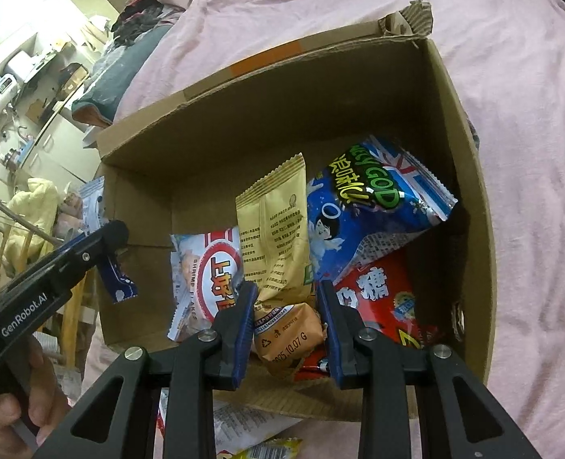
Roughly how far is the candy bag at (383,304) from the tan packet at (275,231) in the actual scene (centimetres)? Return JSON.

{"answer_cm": 7.7}

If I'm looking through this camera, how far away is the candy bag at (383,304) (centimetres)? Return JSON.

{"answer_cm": 13.3}

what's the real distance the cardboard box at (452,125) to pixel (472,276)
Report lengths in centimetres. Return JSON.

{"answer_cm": 7.1}

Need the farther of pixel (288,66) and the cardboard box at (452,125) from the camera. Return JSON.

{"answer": "pixel (288,66)"}

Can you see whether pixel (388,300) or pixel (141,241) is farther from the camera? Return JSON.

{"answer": "pixel (141,241)"}

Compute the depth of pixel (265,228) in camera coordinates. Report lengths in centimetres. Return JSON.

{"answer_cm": 12.5}

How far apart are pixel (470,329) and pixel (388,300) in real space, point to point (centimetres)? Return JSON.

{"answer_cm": 5.4}

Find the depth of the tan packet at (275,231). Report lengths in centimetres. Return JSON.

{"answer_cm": 11.8}

